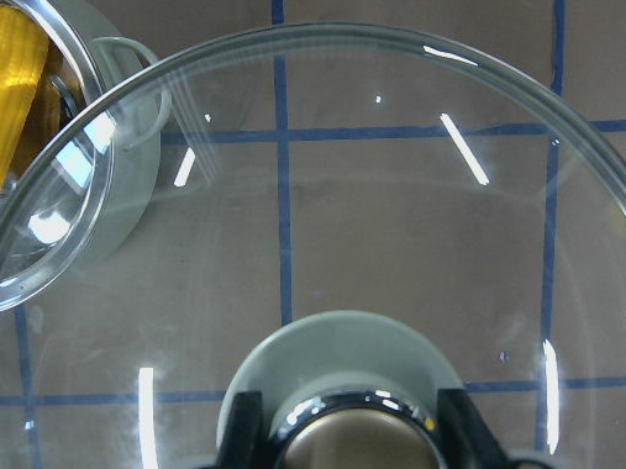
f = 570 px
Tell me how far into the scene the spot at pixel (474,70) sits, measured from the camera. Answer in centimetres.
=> 18.2 centimetres
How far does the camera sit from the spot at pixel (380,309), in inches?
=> 20.2 inches
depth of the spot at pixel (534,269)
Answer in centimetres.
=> 46.1 centimetres
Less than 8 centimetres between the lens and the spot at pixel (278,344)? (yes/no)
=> no
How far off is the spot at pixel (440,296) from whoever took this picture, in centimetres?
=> 51.0 centimetres
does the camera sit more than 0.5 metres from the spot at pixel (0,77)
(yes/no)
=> no
